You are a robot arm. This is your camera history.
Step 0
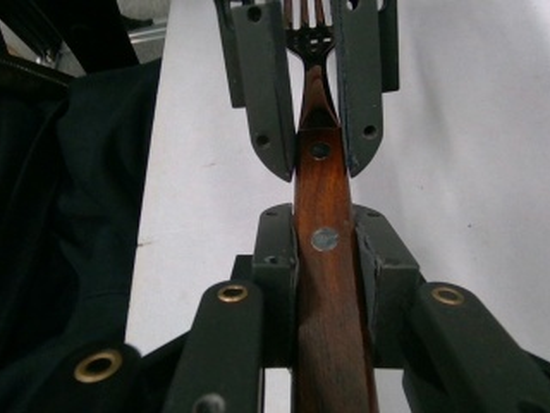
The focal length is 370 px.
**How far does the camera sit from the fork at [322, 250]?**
7.3cm

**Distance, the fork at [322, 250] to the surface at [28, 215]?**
21.3cm

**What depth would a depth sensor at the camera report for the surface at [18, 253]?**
21.2cm

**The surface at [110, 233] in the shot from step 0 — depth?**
22.6cm

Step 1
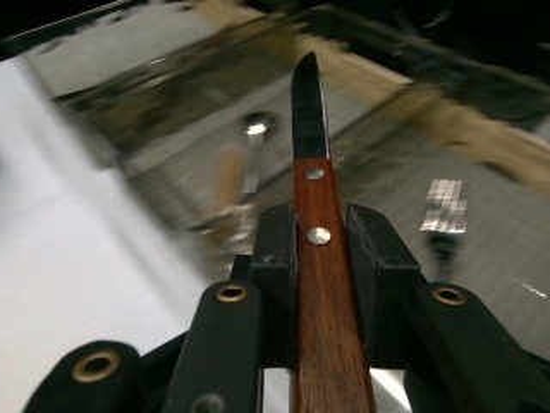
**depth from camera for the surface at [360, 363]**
7.1cm

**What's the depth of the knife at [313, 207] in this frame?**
10.9cm

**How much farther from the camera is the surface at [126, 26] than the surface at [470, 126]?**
11.6cm

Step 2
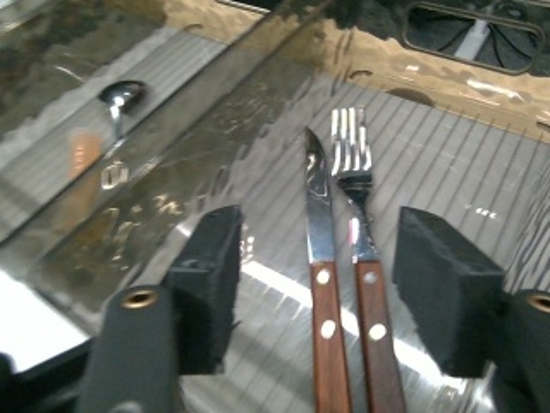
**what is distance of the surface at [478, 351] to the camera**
7.2cm

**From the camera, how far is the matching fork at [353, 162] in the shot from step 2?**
24.0cm

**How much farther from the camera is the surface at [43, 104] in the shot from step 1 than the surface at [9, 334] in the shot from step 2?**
23.2cm

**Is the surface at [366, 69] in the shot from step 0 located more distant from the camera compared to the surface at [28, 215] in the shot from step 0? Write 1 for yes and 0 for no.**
0

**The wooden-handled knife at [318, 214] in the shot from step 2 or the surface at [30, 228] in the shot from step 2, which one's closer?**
the surface at [30, 228] in the shot from step 2

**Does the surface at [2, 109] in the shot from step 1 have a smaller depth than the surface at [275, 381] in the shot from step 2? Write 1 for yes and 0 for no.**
0

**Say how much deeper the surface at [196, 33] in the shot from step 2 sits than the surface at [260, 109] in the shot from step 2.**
12.3cm

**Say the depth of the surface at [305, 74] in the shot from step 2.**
25.6cm

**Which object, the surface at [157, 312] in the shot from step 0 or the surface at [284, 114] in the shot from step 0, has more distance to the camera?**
the surface at [157, 312] in the shot from step 0

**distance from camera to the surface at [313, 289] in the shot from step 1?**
8.3cm

